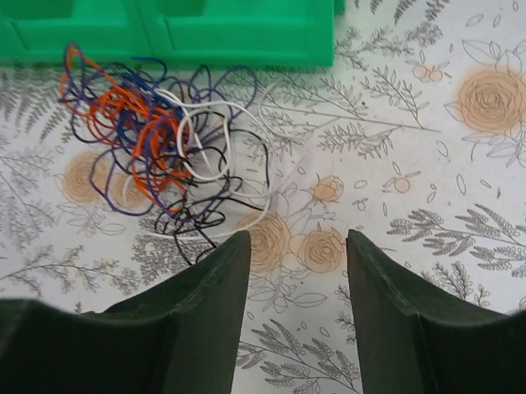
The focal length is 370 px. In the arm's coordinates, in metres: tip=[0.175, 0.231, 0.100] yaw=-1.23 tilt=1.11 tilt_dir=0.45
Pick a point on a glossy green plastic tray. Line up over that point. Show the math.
Glossy green plastic tray: at (135, 15)
Spot straight below the gripper: (330, 254)
Offset right in the image ≈ -0.112 m
Offset up in the image ≈ 0.145 m
Image right, in the arm's axes = (cos(yaw), sin(yaw)) = (cos(-1.23), sin(-1.23)) = (0.334, -0.942)
Image up, in the arm's axes = (-sin(yaw), cos(yaw)) = (0.942, 0.334)
Move = offset right * image right + offset up * image up = -0.112 * (0.334, -0.942) + 0.145 * (0.942, 0.334) = (0.099, 0.154) m
Goal = tip + move = (0.175, 0.231) + (0.099, 0.154) = (0.274, 0.385) m
Length of the move = sqrt(0.099^2 + 0.154^2) = 0.183 m
Lined up to begin with (within 0.02 m)? 0.183 >= 0.02, so no
